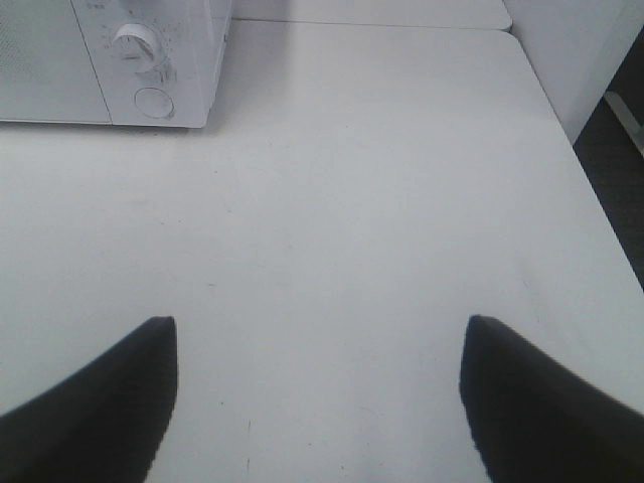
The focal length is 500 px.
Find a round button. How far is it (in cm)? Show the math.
Position in the image: (153, 103)
Opposite edges: (135, 103), (172, 103)
Apparent size = 172 - 135 = 37 px
True size ≈ 3.5 cm
Distance = focal length × true size / apparent size = 500 × 3.5 / 37 = 47.3 cm
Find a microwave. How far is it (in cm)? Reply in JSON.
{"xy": [135, 62], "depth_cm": 43.5}
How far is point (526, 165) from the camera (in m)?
0.529
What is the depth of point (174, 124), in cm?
50.8
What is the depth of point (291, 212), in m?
0.468
